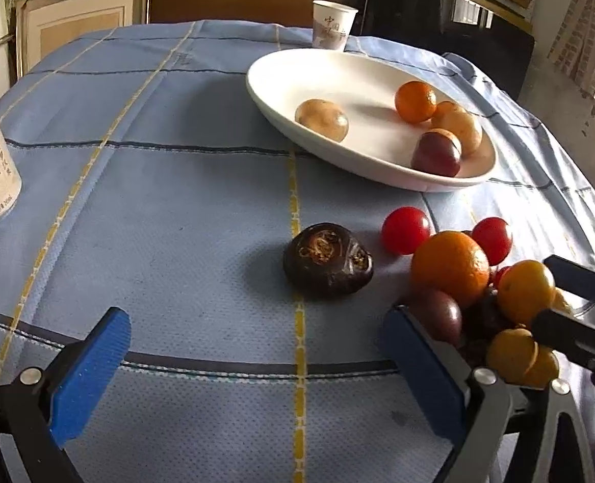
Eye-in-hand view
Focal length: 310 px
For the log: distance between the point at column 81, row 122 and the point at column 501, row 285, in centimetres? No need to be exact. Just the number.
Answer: 36
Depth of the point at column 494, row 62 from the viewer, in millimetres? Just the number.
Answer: 1134
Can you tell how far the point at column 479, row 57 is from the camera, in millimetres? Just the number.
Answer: 1122
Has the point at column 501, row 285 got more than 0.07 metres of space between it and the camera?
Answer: Yes.
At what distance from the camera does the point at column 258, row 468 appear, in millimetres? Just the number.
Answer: 109
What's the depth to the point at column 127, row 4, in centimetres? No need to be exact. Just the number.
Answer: 82
